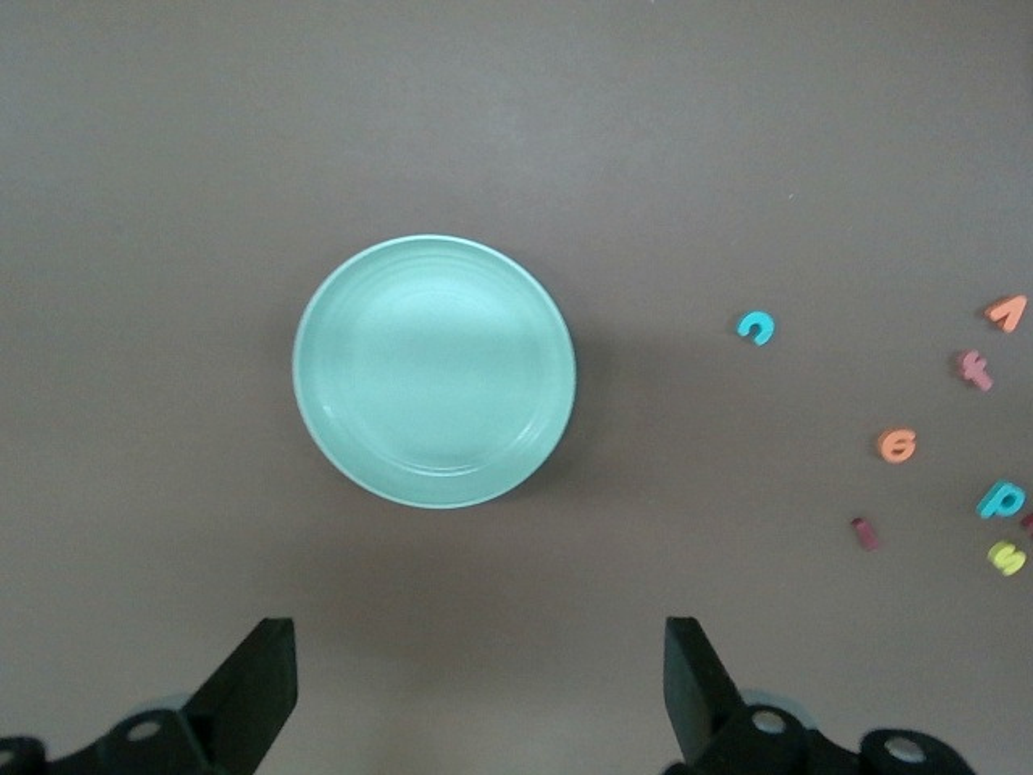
Along the viewing direction, how far away is the green plate @ [436, 351]? I need it in metres. No need to be exact.
=> I'd say 0.46 m.
teleop here, will the green plate @ [436, 351] fit between the pads at 0.3 m open?
=> yes
